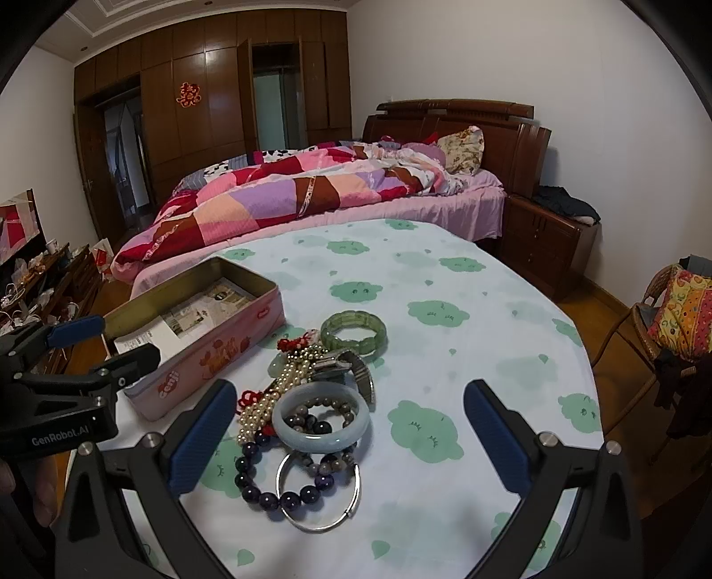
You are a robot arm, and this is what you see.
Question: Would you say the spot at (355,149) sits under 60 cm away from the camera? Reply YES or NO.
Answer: NO.

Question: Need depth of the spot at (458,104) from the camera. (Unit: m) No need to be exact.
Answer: 1.53 m.

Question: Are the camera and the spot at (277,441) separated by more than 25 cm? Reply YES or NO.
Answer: NO.

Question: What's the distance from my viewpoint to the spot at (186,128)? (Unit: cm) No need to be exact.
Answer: 226 cm.

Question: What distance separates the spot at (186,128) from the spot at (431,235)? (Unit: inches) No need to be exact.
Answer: 131 in.

